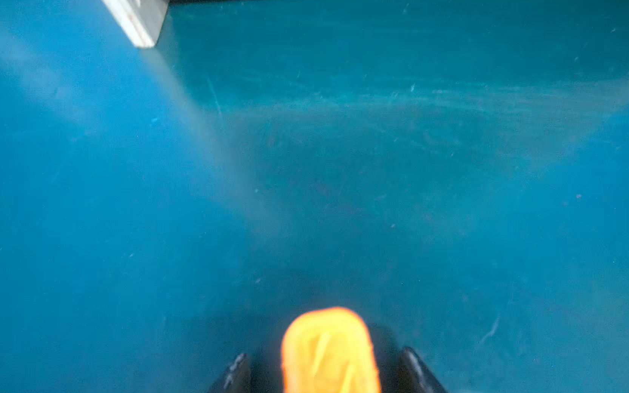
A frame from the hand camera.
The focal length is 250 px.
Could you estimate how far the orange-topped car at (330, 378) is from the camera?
2.9 in
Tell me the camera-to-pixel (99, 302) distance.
4.3 in
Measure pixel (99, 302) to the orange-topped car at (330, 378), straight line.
4.1 in
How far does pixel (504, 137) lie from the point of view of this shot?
5.3 in
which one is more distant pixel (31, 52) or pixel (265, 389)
pixel (31, 52)
